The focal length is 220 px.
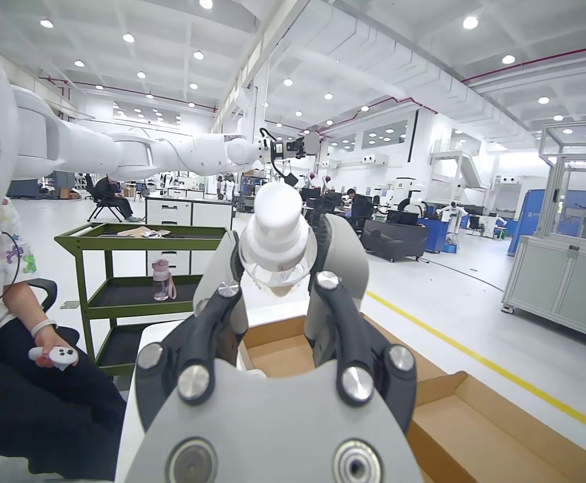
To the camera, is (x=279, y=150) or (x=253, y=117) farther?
(x=253, y=117)

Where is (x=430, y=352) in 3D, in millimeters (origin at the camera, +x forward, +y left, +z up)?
(1443, -974, -837)

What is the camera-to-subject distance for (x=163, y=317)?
1.27m

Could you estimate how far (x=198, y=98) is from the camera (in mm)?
6964

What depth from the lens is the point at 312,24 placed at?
332.4 centimetres

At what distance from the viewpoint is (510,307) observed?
2.07m

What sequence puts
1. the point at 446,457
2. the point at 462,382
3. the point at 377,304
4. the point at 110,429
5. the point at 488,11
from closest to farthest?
1. the point at 446,457
2. the point at 462,382
3. the point at 110,429
4. the point at 377,304
5. the point at 488,11

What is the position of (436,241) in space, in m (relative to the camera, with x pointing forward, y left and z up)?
(4.134, -2.858, -0.201)

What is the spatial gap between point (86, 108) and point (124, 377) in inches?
345.52

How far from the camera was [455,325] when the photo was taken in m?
1.80

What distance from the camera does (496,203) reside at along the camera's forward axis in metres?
6.00

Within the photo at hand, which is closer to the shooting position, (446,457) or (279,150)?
(446,457)

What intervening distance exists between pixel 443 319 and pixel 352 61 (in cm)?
452.3

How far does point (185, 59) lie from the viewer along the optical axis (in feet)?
16.44

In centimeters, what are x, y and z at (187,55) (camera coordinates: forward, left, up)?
(490.7, 238.3, 412.7)

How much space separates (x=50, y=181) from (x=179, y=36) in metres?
4.48

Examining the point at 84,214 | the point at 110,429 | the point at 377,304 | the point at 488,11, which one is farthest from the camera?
the point at 84,214

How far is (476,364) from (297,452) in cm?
199.1

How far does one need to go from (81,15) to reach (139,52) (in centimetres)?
132.5

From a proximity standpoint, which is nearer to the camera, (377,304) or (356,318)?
(356,318)

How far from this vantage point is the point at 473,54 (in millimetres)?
3735

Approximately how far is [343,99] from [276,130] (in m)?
2.27

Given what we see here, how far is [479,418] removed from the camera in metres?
0.40
